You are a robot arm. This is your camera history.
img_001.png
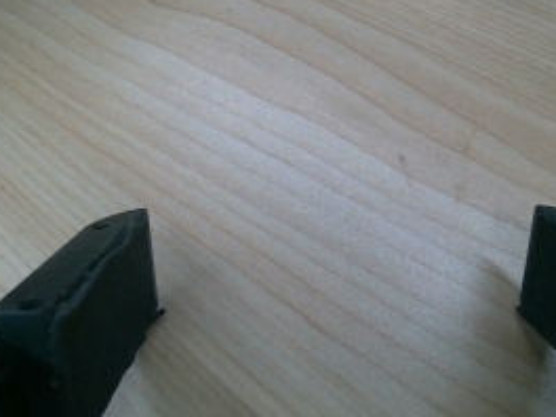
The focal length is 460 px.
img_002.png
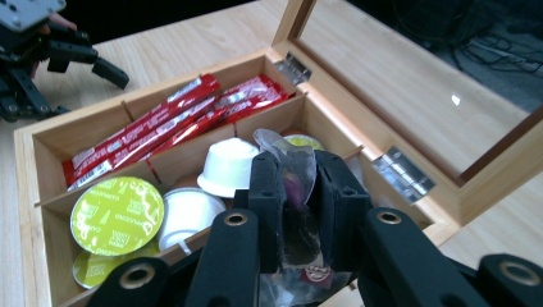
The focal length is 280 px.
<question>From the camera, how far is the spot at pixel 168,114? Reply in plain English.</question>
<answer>The camera is 0.234 m from the spot at pixel 168,114.</answer>
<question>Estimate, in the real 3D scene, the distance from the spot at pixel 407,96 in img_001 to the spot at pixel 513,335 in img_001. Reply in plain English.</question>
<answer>About 0.069 m.</answer>
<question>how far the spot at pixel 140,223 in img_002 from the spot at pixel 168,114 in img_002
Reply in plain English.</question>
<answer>Just about 0.097 m.</answer>
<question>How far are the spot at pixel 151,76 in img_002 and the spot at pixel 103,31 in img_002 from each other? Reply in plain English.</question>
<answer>I get 1.079 m.</answer>
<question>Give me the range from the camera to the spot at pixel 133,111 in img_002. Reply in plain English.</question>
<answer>It's roughly 0.240 m from the lens.</answer>
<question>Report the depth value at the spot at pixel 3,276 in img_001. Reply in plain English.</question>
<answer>Looks like 0.108 m.</answer>
